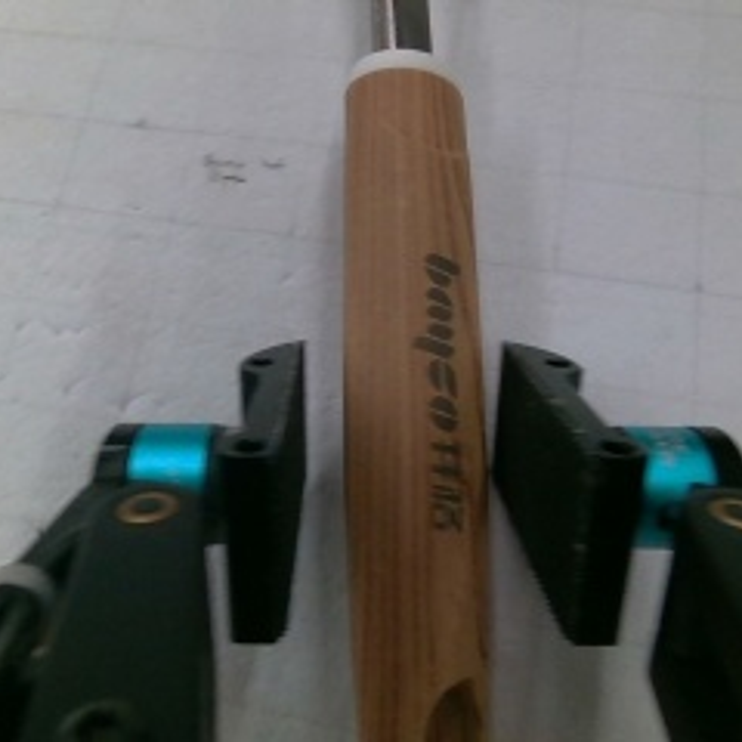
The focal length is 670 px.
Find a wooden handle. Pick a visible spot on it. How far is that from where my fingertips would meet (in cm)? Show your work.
Where the fingertips would meet: at (397, 415), depth ≈ 11.4 cm
Wooden handle: at (415, 434), depth ≈ 8.2 cm
Ahead = object depth − fingertip depth = 8.2 − 11.4 = -3.2 cm
Right of the fingertips ≈ 0.0 cm
Down from the fingertips ≈ 0.0 cm
Straight-line distance = √(ahead² + right² + down²) = √((-3.2)² + 0.0² + 0.0²) = 3.2 cm
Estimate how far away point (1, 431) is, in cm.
11.9
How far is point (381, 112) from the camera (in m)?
0.10
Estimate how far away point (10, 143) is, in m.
0.14
